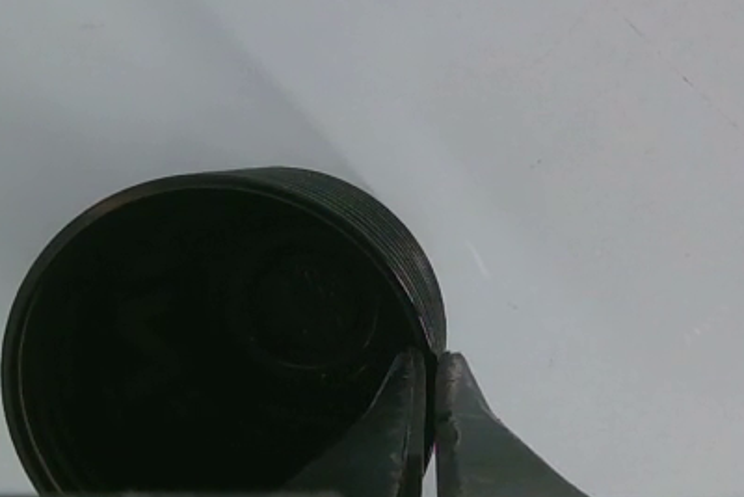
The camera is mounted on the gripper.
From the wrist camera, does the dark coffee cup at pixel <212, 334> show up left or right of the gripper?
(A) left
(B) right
(A)
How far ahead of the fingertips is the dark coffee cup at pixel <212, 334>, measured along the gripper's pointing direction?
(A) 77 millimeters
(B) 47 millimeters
(B)
